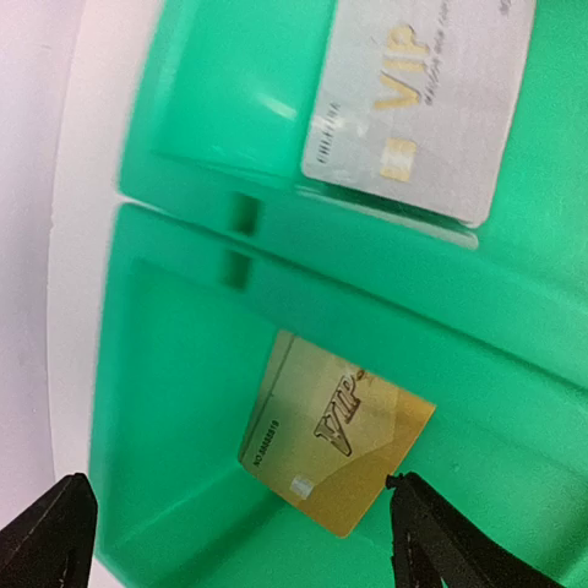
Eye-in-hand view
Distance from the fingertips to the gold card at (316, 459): 5.7 cm.
